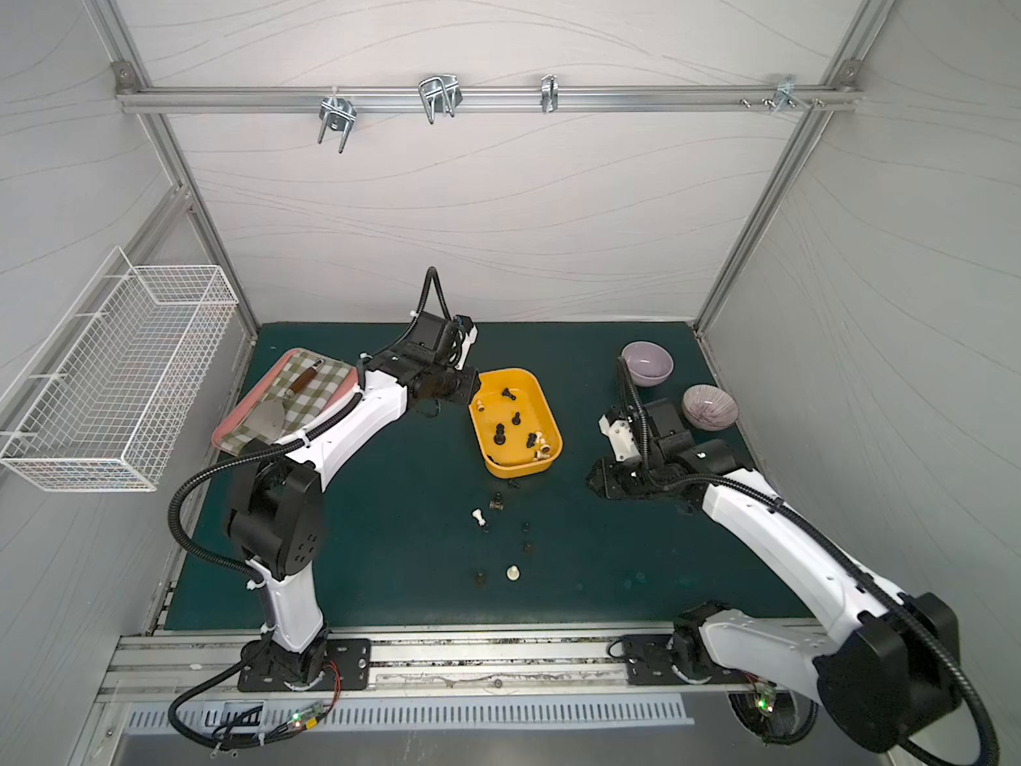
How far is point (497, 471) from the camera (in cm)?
93.0
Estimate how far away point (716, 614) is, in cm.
66.1
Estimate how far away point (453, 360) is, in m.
0.759
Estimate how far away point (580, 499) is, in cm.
94.6
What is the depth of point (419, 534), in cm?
89.3
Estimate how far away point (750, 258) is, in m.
1.084
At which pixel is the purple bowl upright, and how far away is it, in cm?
(648, 365), 112.0 cm
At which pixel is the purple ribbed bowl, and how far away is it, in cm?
(708, 407), 105.5 cm
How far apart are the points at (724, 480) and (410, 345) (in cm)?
44.1
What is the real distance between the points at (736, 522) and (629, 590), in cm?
37.6
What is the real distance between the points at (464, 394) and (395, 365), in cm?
18.2
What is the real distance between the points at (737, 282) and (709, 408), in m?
0.322
